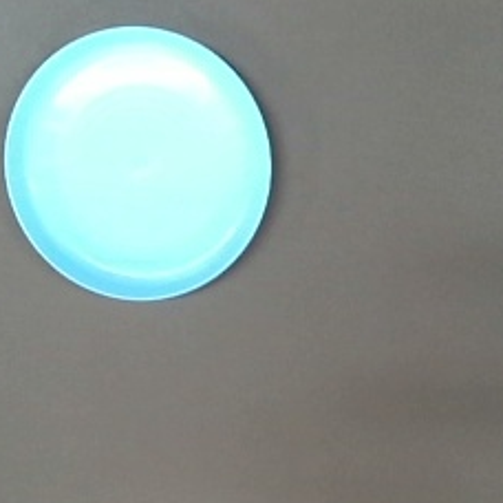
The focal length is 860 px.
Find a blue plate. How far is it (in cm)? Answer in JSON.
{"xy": [137, 166], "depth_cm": 59.7}
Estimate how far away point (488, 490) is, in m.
0.646
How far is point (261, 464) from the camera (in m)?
0.652
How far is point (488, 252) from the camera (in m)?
0.603
